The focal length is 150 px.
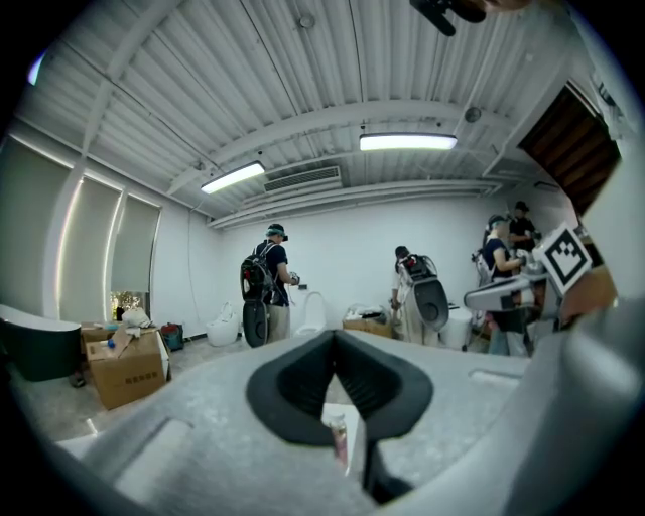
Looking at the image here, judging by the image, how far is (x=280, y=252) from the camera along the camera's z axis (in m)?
1.541

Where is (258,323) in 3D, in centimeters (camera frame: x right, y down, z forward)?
(-64.2, 65.5, 127.9)

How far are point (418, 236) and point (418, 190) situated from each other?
31.85 inches

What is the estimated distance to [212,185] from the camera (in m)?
1.896

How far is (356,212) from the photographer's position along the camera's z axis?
2.804 meters

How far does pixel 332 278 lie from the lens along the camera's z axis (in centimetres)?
269.2

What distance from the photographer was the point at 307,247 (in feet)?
9.438

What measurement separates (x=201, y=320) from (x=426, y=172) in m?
5.336

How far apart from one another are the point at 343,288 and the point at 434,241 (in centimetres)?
190.5

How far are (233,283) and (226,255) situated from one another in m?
0.720

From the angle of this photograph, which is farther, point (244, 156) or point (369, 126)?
point (244, 156)

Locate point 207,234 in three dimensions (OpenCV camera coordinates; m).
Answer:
(-2.787, -0.442, 2.981)

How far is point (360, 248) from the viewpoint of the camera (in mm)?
2684

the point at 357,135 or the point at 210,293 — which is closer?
the point at 357,135

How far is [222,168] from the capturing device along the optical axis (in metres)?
1.931

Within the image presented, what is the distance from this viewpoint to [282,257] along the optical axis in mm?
1538

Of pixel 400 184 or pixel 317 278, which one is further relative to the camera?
pixel 317 278
